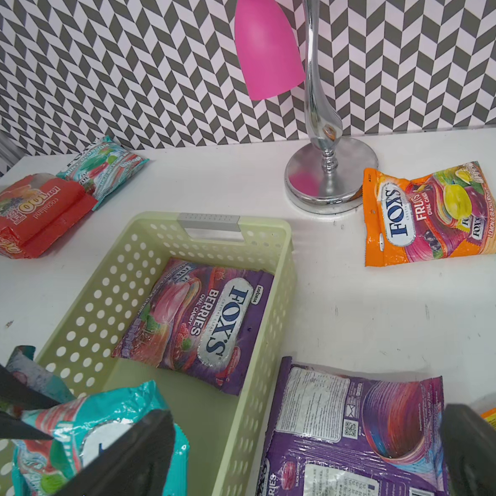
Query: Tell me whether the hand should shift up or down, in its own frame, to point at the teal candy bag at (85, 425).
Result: down
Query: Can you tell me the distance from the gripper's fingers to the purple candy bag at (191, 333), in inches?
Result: about 9.7in
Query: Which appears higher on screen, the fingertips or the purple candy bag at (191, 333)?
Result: the purple candy bag at (191, 333)
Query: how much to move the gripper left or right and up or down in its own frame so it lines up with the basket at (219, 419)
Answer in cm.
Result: left by 7.6cm, down by 17.3cm
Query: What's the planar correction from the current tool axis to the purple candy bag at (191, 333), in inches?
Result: left by 4.5in, down by 4.9in
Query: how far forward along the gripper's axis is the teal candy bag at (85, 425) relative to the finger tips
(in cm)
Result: about 5.5cm
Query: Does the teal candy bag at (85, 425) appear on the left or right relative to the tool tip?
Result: left
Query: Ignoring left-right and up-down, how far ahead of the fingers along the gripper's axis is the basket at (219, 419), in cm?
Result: about 12.0cm
